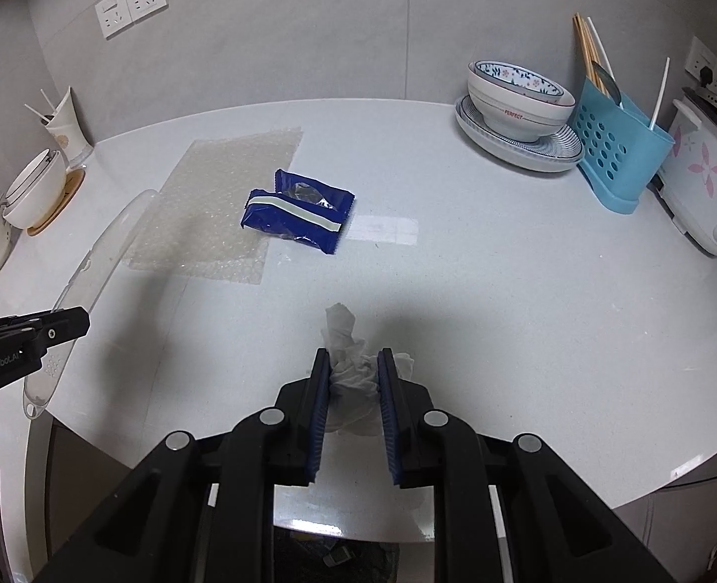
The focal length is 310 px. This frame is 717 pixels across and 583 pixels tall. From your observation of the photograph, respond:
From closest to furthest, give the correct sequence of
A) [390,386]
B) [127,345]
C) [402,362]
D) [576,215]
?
[390,386]
[402,362]
[127,345]
[576,215]

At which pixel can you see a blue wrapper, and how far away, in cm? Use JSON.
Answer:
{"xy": [297, 210], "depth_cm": 26.3}

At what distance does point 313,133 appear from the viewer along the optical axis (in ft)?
1.236

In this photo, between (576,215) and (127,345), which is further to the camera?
(576,215)

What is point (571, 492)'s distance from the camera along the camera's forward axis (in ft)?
0.145

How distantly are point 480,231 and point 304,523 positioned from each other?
287mm

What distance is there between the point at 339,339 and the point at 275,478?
7.5cm

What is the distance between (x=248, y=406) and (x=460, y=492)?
18.9 cm

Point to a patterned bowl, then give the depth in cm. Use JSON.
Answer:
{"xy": [520, 97], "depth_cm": 26.1}

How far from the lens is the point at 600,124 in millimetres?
270

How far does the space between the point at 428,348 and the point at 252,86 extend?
490mm

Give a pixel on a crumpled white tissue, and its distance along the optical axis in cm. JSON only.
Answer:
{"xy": [350, 356], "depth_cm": 12.4}

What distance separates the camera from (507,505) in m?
0.055

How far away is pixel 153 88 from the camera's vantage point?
0.396 m

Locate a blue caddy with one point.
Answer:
(618, 152)

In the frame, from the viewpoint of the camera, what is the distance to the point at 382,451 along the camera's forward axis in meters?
0.187

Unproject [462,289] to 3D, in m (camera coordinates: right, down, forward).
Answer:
(0.086, -0.002, 0.248)

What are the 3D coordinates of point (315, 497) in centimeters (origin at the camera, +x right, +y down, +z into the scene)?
(-2.8, 13.7, 17.2)

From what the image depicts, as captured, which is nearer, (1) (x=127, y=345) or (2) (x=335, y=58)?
(1) (x=127, y=345)

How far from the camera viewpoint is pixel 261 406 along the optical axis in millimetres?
205

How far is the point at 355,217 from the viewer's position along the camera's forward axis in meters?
0.291
